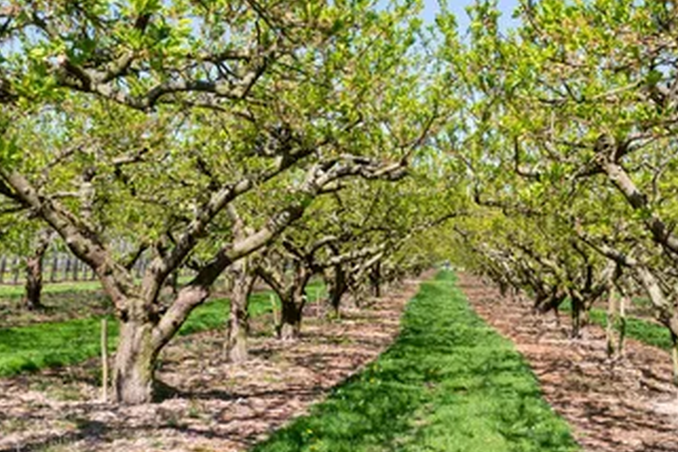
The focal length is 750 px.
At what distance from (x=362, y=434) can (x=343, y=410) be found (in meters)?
1.92

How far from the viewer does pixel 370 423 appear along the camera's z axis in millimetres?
14571

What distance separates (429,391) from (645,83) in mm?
12663

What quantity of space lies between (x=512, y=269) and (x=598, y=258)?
85.6 feet

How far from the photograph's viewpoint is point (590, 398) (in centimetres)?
1845

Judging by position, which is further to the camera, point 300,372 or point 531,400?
point 300,372

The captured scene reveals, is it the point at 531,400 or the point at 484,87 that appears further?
the point at 531,400

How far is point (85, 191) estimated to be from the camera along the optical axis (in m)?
14.1

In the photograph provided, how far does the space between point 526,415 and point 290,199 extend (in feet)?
23.0

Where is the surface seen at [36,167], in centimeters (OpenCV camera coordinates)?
(-558, -113, 1463)

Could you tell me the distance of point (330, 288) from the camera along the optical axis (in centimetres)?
4070

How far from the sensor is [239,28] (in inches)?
448

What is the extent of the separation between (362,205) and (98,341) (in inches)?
423

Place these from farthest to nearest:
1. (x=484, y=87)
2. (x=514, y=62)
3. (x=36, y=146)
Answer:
(x=36, y=146), (x=484, y=87), (x=514, y=62)

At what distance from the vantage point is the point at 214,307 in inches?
1923

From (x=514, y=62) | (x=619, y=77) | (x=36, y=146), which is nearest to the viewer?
(x=619, y=77)

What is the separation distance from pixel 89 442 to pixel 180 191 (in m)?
7.70

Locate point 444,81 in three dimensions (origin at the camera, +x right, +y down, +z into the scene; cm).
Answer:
(238, -325, 1639)

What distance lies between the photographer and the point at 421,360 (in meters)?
24.1

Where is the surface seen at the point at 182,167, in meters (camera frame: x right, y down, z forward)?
(-3.63, -1.40, 18.04)

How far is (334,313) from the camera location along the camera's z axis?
129ft

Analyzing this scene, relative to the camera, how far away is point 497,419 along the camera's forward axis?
14.9 meters

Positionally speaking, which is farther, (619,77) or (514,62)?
(514,62)
